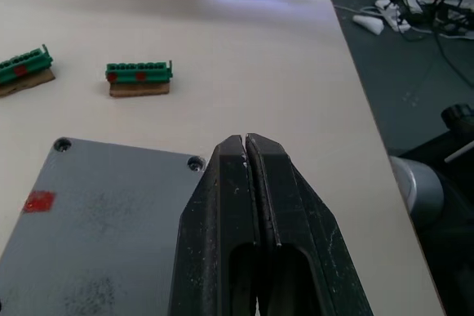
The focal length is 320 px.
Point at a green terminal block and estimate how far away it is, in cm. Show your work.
Position in the image: (119, 73)
Opposite edges: (105, 74), (171, 71)
Size in the image = √((171 - 105)² + (74 - 71)²) = 66 px
True size ≈ 4.6 cm
Depth = focal length × true size / size in the image = 320 × 4.6 / 66 = 22.3 cm
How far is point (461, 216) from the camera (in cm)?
32.5
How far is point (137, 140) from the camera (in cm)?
20.8
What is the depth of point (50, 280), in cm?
11.1
